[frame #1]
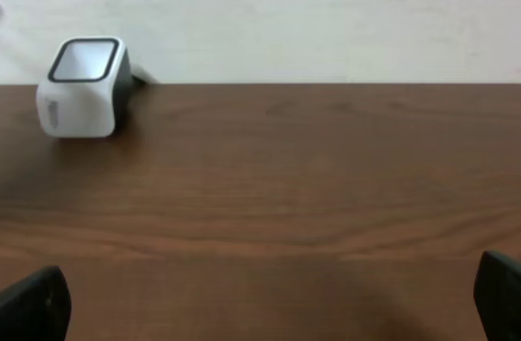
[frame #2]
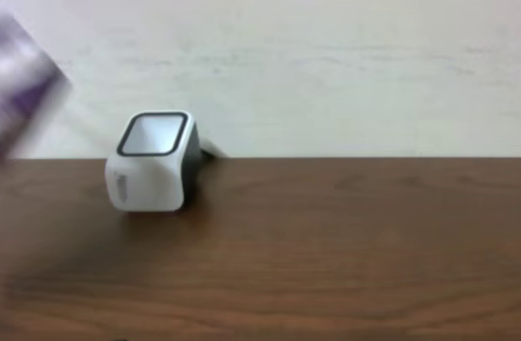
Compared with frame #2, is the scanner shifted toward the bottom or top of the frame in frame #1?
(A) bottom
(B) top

(B) top

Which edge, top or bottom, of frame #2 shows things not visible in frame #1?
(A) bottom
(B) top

(B) top

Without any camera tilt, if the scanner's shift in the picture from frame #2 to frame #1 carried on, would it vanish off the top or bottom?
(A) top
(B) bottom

(A) top

